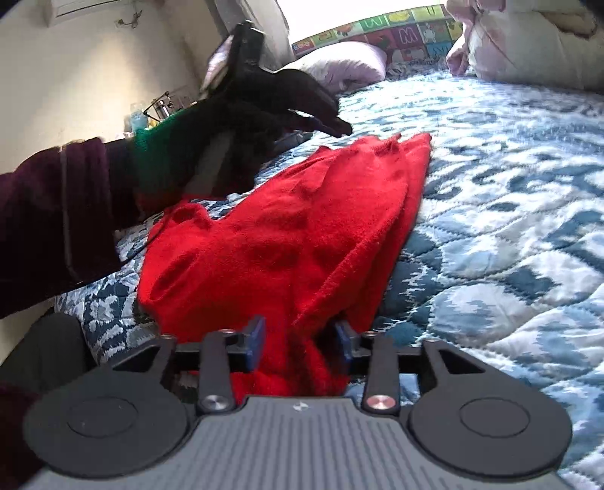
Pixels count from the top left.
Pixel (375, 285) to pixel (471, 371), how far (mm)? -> 106
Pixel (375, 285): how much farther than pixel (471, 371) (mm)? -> 104
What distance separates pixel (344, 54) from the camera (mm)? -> 1087
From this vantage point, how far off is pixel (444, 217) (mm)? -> 208
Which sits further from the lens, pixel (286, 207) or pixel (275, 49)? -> pixel (275, 49)
